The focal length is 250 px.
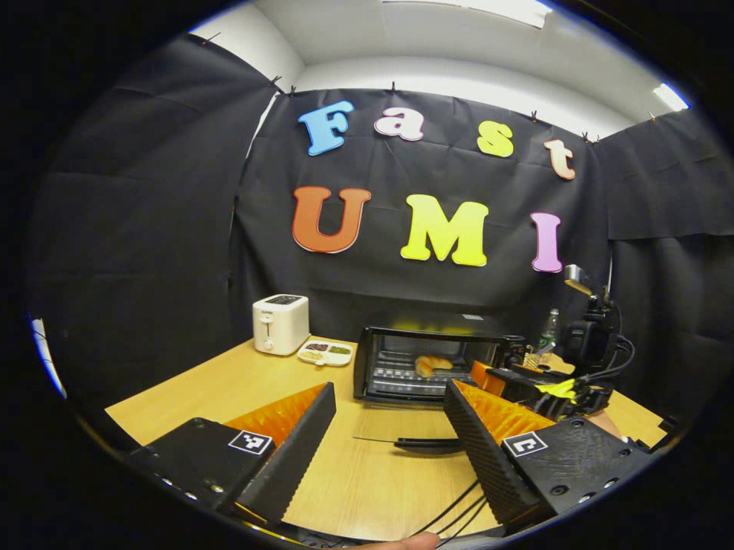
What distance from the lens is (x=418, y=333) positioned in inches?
16.37

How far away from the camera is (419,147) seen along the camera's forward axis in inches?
35.43

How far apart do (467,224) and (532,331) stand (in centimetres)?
58.4

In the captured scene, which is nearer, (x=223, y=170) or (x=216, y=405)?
(x=216, y=405)

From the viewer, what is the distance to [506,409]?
91 millimetres

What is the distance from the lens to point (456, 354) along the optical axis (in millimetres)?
616

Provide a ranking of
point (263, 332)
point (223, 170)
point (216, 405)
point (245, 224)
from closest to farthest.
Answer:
point (216, 405), point (263, 332), point (223, 170), point (245, 224)

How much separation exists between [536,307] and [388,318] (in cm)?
72.8

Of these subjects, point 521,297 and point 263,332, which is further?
point 521,297

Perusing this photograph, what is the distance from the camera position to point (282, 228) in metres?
0.919

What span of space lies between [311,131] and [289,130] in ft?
0.353

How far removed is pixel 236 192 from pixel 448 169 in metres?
0.897

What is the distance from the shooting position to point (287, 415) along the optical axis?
10.0cm

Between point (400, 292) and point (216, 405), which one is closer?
point (216, 405)

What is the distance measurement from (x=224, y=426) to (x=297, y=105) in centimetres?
134.2

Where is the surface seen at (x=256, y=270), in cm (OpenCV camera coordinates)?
(-45.4, -2.5, 92.9)

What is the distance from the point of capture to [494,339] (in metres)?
0.400

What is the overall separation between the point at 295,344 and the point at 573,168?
1.498 meters

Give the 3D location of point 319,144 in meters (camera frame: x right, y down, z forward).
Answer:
(-0.223, -0.644, 0.918)

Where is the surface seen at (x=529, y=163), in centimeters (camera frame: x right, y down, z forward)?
(75.0, -61.6, 85.8)

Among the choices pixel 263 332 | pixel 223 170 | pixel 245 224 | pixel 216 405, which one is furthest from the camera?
pixel 245 224

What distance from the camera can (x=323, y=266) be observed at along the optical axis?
922 mm

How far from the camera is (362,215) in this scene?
0.919 meters
